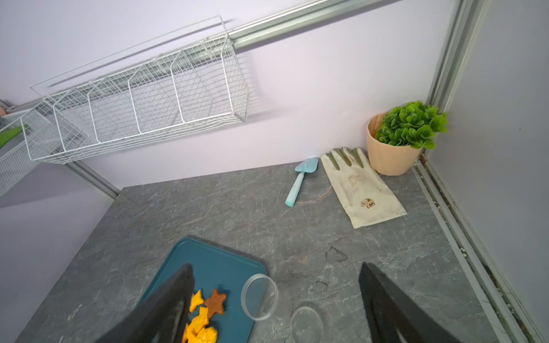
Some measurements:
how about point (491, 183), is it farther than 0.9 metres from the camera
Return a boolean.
false

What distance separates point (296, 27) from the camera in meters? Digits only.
0.367

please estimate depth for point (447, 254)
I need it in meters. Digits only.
0.400

